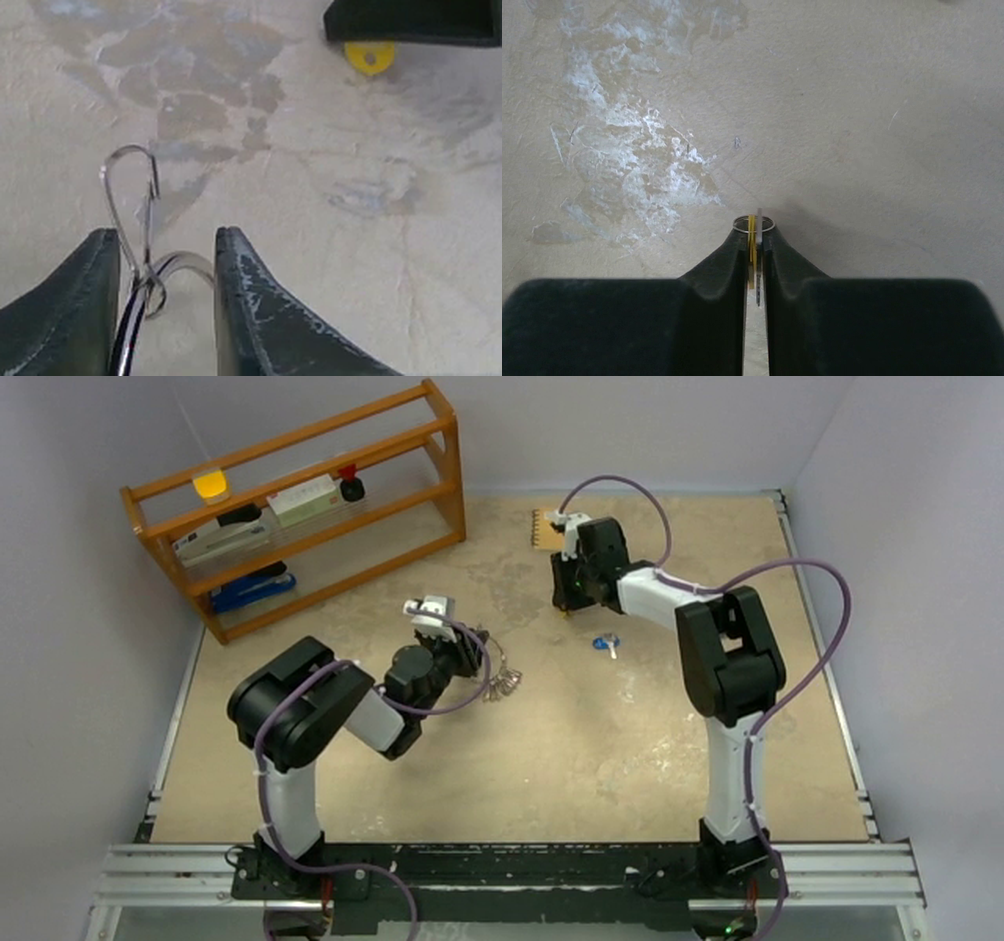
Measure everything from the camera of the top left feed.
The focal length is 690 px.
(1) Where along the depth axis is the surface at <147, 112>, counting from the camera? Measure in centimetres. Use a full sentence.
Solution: The camera is separated from the surface at <147, 112> by 24.2 cm.
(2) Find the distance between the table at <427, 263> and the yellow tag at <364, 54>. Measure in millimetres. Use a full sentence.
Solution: Measured in 3D, the distance from the table at <427, 263> to the yellow tag at <364, 54> is 94 mm.
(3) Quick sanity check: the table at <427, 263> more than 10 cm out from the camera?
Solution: yes
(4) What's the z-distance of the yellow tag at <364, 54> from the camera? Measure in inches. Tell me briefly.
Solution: The depth of the yellow tag at <364, 54> is 11.7 in.
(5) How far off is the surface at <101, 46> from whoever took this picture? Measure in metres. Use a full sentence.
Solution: The range from the camera to the surface at <101, 46> is 0.248 m.
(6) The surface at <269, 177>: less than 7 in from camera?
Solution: no
